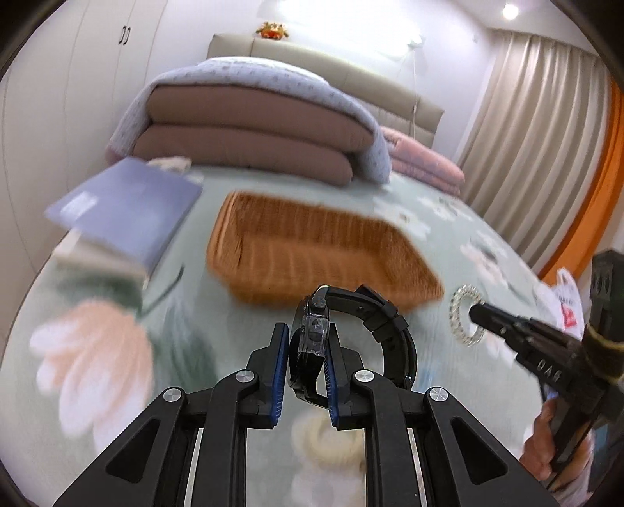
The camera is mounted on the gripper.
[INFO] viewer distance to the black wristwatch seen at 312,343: 9.4 centimetres
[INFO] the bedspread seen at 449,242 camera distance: 61.7 centimetres
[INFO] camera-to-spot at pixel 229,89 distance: 43.4 centimetres
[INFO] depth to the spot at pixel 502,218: 142.4 centimetres
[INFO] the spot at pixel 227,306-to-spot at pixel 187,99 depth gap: 16.0 centimetres
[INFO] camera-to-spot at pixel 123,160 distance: 32.2 centimetres
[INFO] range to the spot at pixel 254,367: 8.1 centimetres
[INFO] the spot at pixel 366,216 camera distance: 38.6 centimetres
